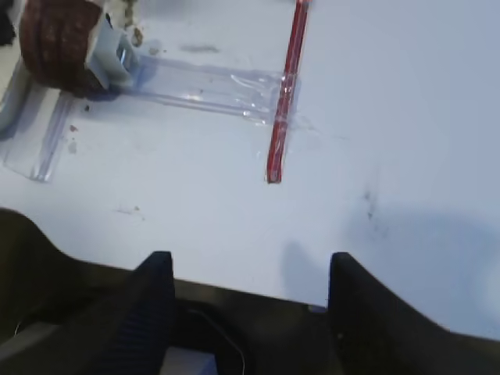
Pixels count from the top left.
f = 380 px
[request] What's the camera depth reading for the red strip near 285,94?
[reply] Roughly 29.4 cm.
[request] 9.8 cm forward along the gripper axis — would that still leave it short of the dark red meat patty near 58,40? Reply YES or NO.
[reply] YES.
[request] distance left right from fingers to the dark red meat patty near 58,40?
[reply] That's 12.1 cm left.
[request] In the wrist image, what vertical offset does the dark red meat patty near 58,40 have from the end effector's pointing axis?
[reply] Looks like 6.4 cm up.
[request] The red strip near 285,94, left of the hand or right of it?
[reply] Should be right.
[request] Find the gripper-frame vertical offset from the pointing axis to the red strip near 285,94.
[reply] It's 2.5 cm up in the gripper's frame.
